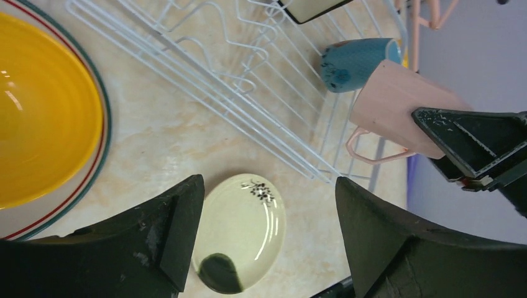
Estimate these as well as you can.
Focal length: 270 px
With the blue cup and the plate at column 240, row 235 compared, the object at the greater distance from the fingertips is the blue cup.
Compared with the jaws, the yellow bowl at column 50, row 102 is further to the left in the image.
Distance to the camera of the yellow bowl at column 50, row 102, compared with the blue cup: closer.
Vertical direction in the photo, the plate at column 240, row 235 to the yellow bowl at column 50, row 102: up.
